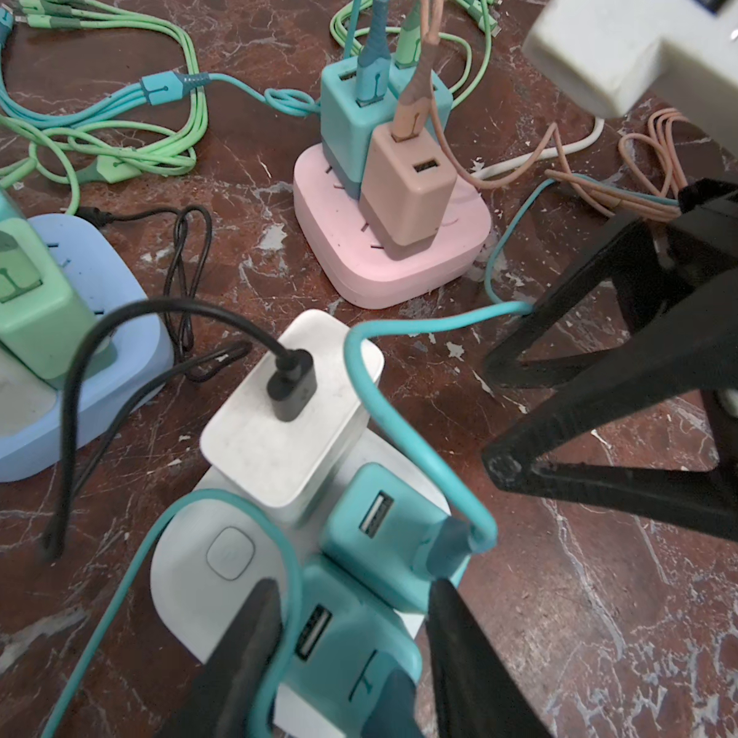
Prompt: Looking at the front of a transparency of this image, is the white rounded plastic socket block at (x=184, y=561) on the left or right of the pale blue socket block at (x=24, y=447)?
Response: Right.

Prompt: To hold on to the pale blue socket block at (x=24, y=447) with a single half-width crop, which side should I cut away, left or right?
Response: Right.

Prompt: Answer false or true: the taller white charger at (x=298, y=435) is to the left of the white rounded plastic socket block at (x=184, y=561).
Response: False.

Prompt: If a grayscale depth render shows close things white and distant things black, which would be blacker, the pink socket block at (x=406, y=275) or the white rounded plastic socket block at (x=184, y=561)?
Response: The pink socket block.

